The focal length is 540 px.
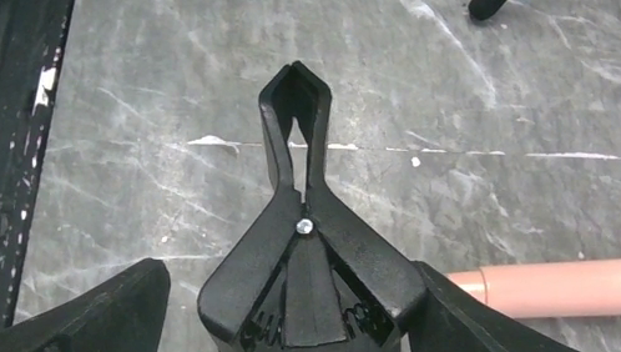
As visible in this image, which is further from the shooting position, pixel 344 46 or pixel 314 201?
pixel 344 46

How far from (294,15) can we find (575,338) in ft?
0.957

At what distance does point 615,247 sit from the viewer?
350 millimetres

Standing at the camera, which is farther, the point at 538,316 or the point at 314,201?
the point at 538,316

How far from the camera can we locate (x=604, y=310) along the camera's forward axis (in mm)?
312

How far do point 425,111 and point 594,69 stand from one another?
0.419ft

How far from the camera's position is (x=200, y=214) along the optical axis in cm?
35.6

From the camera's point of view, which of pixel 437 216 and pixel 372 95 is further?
pixel 372 95

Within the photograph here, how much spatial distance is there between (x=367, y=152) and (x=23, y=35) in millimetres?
268

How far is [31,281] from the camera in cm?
34.1

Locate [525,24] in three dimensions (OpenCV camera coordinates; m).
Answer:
(0.158, -0.111, 0.407)

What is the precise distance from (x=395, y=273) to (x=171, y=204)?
0.862 feet

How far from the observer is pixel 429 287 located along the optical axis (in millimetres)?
120

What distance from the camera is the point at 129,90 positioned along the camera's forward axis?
388 millimetres

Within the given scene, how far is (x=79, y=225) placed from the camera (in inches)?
13.91

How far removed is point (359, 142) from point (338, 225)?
0.251m

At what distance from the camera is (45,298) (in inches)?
13.26

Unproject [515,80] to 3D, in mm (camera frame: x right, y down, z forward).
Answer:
(146, -67, 391)

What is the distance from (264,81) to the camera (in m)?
0.390

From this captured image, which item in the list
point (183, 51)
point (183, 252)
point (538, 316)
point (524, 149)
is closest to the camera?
point (538, 316)

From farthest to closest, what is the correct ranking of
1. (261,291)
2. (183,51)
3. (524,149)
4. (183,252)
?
(183,51) → (524,149) → (183,252) → (261,291)

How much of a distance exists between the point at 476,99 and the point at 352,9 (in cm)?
11.4

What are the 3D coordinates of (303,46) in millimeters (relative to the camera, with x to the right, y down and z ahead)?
(-5, -93, 400)
